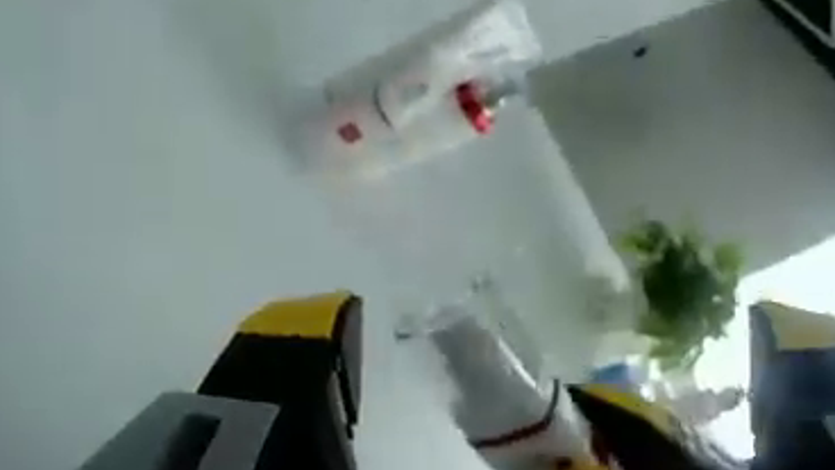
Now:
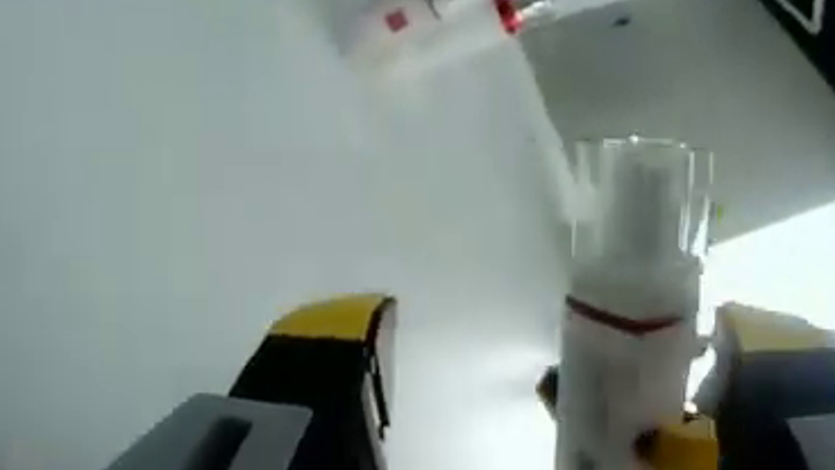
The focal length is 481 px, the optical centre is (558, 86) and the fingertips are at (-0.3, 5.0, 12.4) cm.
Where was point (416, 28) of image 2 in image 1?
[371, 138]
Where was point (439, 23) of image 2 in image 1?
[393, 133]
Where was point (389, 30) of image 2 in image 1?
[343, 142]
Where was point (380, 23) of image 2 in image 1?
[333, 135]
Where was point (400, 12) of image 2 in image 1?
[352, 124]
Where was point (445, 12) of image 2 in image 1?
[399, 122]
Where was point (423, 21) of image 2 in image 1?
[376, 132]
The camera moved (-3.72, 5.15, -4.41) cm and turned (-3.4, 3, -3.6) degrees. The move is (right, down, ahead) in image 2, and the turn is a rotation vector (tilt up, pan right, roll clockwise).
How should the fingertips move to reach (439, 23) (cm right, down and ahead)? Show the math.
Same point in image 1: (393, 133)
Lens distortion: small
With the camera's turn undone = (393, 133) rotated by (3.4, -3, 3.6) degrees = (363, 94)
Parallax in x = 363 - 439 = -76 px
Pixels from centre = 363 - 558 = -195 px
Depth = (focal length * move right - pixels from centre * move ahead) / parallax = (481 * (-3.72) - (-195) * (-4.41)) / (-76) = (-1789.32 - 859.95) / (-76) = -2649.27 / (-76) = 34.9 cm
Right of the camera ≈ -8.9 cm
Down from the camera ≈ -4.7 cm
Offset = (right, down, depth) - fingertips = (-8.9, -4.7, 34.9) - (-0.3, 5.0, 12.4) = (-8.6, -9.7, 22.5) cm
Between the fingers? no
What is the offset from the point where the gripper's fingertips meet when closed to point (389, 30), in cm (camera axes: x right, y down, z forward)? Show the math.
Same point in image 1: (343, 142)
Lens distortion: too large to triangulate
Estimated depth ≈ 33.8 cm
Right of the camera ≈ -12.5 cm
Down from the camera ≈ -4.1 cm
Offset = (right, down, depth) - fingertips = (-12.5, -4.1, 33.8) - (-0.3, 5.0, 12.4) = (-12.2, -9.1, 21.4) cm
Between the fingers? no
